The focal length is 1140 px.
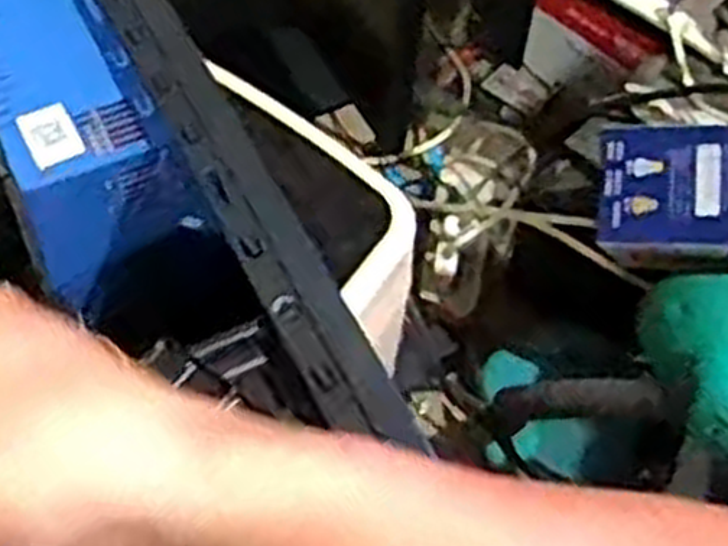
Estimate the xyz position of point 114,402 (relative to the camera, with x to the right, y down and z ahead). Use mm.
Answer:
(-64, 32, 305)

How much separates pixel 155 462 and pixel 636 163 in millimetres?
564

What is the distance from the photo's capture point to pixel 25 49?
0.535m

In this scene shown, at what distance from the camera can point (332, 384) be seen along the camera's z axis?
1.403 ft

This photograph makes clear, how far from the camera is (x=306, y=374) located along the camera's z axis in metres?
0.432

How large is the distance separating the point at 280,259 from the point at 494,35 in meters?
0.739

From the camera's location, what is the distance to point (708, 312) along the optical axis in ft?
2.539

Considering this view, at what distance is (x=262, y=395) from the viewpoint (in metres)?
0.442

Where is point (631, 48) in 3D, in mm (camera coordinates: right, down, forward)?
(246, -207, 1023)

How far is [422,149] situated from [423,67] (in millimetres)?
110

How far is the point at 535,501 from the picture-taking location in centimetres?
32.1

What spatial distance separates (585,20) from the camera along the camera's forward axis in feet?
3.432

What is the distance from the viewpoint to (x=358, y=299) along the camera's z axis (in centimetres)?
76.6

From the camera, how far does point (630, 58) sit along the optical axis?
3.399 ft

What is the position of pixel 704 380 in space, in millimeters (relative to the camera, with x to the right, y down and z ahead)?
(217, 66, 737)
